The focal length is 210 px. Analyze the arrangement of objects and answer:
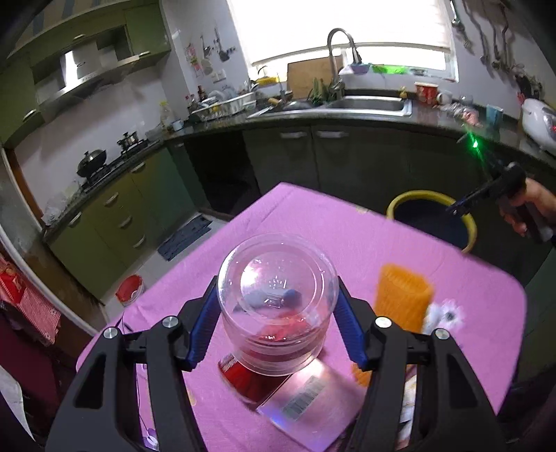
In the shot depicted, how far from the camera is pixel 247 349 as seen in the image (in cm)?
9.8

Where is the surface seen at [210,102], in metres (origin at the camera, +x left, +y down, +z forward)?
(0.497, -0.953, 1.371)

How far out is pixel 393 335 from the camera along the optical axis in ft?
0.21

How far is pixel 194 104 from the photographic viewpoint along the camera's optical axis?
151.1cm

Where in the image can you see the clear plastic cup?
[278, 306]

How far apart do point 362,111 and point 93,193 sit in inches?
67.25

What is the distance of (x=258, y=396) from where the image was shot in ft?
0.52

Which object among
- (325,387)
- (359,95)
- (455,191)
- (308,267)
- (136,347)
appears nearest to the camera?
(136,347)

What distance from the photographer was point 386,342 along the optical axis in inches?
2.38

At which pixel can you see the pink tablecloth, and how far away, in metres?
[313, 223], 0.396 metres

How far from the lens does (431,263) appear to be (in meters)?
0.27

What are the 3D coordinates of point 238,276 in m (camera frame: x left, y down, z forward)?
(0.018, 0.024, 0.102)

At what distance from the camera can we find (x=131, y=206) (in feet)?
4.53

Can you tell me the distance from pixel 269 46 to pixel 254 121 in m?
0.79

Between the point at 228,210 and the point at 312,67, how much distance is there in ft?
3.92

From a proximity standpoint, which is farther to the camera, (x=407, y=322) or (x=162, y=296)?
(x=162, y=296)

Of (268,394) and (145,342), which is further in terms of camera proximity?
(268,394)

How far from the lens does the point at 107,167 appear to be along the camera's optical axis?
1.31 metres

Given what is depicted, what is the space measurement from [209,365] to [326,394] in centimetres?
16.6
